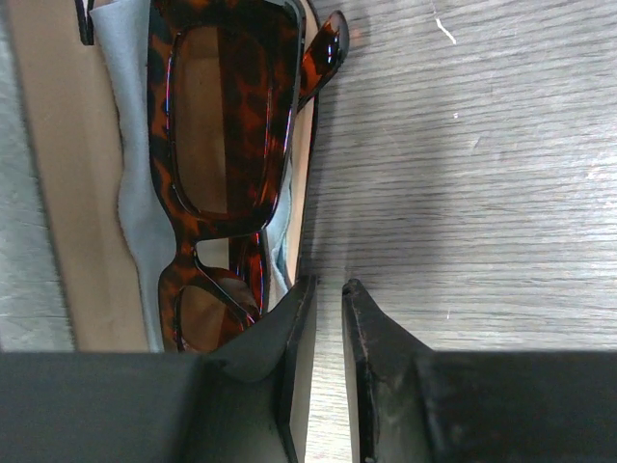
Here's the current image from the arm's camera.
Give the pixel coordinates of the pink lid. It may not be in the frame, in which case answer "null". null
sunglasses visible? Yes
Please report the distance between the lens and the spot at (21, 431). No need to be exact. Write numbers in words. Thirty-two millimetres
